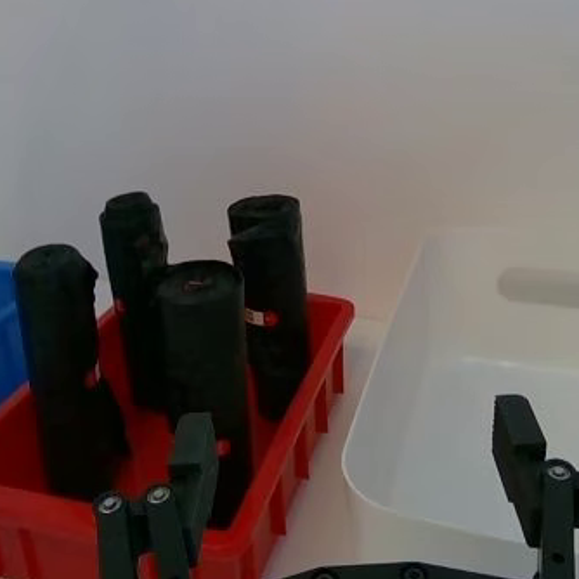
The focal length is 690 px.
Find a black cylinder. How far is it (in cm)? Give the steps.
Pixel: (200, 297)
Endpoints: (168, 397), (247, 390)
Span in pixels = √((247 - 168)² + (397 - 390)²) = 79 px
Actual span ≈ 4.1 cm
Distance = focal length × actual span / span in pixels = 690 × 4.1 / 79 = 35.8 cm
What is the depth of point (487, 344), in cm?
54.4
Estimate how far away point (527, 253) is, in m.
0.521
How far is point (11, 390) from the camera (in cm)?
50.9
